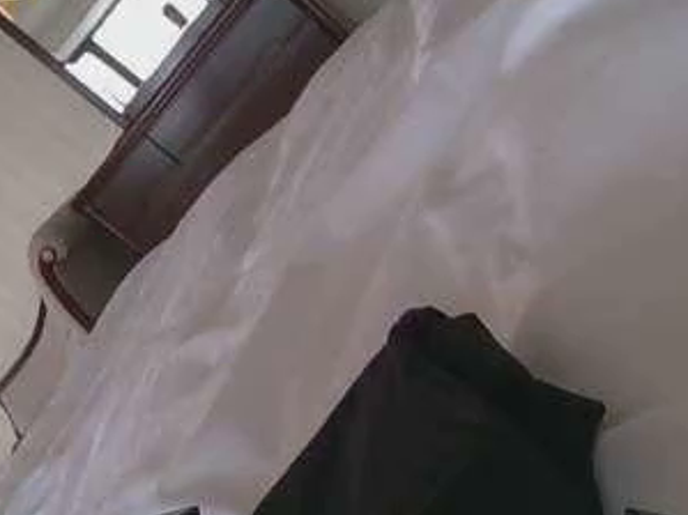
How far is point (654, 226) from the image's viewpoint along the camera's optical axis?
33.6 centimetres

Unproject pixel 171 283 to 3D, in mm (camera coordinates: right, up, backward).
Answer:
(-238, -39, -1261)

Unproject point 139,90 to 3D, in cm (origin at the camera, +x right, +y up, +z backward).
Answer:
(-80.3, 65.1, -363.0)

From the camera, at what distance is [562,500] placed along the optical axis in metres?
0.253

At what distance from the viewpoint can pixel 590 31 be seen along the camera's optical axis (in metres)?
0.467

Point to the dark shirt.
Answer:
(440,463)

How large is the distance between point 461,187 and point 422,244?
4.2 cm

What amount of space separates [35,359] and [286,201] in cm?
329.3

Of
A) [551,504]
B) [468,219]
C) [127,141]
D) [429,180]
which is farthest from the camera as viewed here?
[127,141]

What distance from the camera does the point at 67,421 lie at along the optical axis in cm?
120.3

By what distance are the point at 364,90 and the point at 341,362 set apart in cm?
59.7

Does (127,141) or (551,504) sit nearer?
(551,504)

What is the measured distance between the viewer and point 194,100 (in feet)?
10.562

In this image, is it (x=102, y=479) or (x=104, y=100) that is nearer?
(x=102, y=479)

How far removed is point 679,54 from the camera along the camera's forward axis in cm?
38.7

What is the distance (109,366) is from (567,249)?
3.261 ft

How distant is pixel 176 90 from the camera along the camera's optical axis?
321.1 cm

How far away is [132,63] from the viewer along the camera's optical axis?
3612mm
